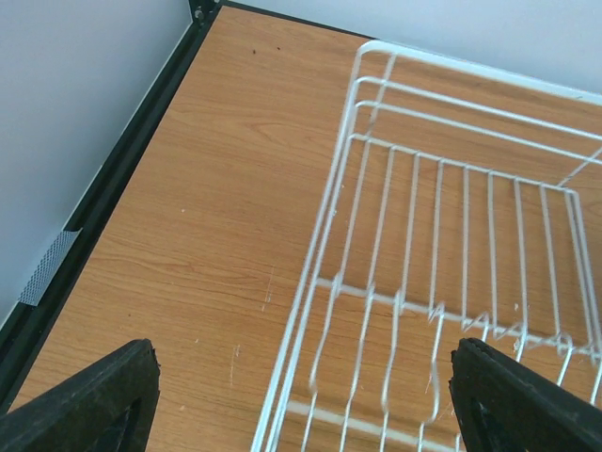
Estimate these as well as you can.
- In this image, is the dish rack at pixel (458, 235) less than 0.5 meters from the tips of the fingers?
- yes
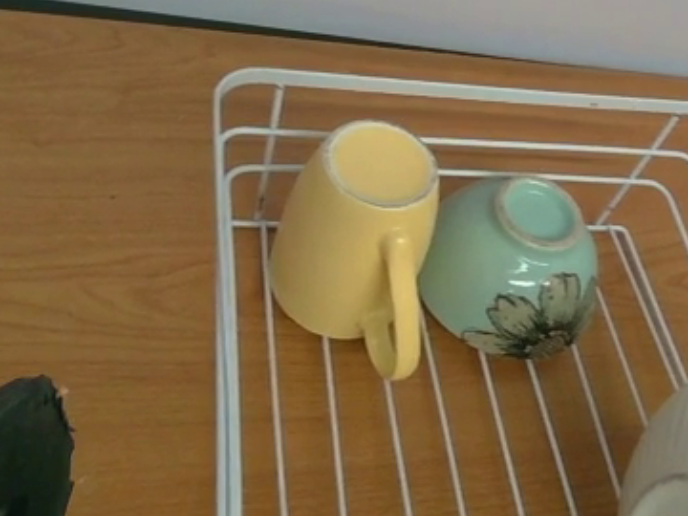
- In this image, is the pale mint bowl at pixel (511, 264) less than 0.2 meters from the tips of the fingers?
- no
